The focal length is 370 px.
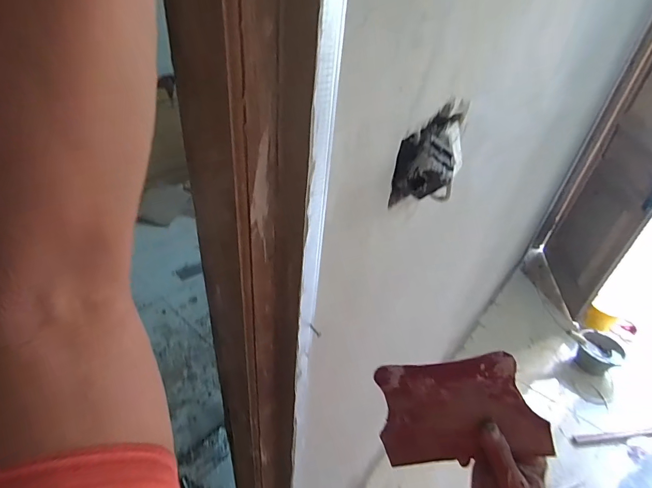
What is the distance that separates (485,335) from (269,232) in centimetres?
195.0

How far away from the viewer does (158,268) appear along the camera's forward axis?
198.1 cm

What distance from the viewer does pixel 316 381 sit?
30.99 inches

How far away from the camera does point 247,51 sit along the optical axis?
11.06 inches

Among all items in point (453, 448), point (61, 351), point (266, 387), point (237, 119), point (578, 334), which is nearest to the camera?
point (61, 351)

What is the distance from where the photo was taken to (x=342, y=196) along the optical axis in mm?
461

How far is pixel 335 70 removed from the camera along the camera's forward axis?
303mm

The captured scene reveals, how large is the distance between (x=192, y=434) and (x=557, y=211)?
8.142ft

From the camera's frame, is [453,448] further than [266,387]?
No

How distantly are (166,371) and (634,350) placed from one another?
241.4 centimetres

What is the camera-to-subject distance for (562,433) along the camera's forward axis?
5.385ft

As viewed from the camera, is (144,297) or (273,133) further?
(144,297)

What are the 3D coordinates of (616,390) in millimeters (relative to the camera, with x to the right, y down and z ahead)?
(1479, 744, 1881)

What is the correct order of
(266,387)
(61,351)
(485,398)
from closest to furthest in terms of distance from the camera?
(61,351)
(485,398)
(266,387)

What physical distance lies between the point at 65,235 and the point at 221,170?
8.49 inches

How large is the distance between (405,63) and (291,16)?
0.16 m

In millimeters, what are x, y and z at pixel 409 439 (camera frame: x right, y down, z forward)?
(94, 222, 419)

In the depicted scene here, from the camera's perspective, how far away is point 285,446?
2.060 ft

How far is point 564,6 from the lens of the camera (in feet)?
2.17

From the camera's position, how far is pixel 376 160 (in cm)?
45.0

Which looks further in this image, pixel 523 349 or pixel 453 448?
pixel 523 349

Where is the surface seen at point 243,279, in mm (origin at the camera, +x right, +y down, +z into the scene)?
(-91, 39, 409)

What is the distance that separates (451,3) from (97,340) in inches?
18.38
